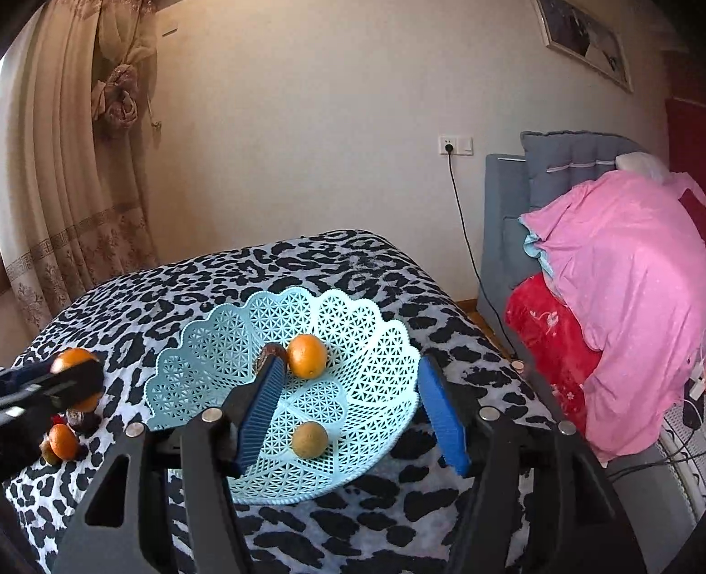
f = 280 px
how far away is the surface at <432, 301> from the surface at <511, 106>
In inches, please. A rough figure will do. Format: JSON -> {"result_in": 54}
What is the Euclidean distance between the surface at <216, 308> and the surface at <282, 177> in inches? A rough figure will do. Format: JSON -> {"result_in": 40}
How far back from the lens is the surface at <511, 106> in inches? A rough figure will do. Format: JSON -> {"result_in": 41}
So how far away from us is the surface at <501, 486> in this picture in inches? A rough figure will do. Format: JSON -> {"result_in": 2}
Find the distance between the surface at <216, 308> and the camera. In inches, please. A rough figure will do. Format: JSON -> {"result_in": 10}
